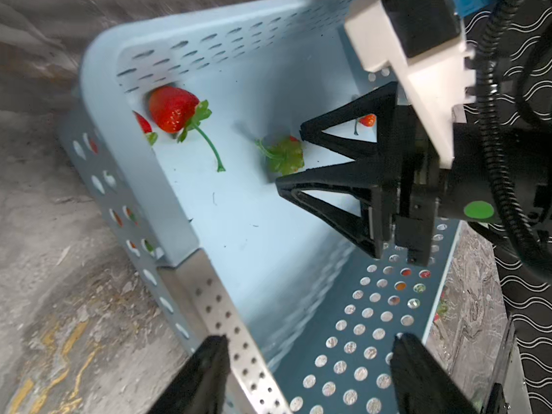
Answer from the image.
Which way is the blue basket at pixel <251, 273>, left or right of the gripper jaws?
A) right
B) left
B
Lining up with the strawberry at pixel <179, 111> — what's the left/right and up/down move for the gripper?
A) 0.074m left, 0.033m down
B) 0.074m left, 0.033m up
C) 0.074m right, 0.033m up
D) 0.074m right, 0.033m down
B
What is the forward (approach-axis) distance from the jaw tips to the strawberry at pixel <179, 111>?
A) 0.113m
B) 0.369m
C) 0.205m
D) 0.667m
A
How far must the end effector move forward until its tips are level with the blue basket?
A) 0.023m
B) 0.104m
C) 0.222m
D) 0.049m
B
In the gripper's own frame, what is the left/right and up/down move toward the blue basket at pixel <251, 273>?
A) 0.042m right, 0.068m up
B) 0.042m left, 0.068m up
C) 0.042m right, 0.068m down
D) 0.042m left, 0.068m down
D
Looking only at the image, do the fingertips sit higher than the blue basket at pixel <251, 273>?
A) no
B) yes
A
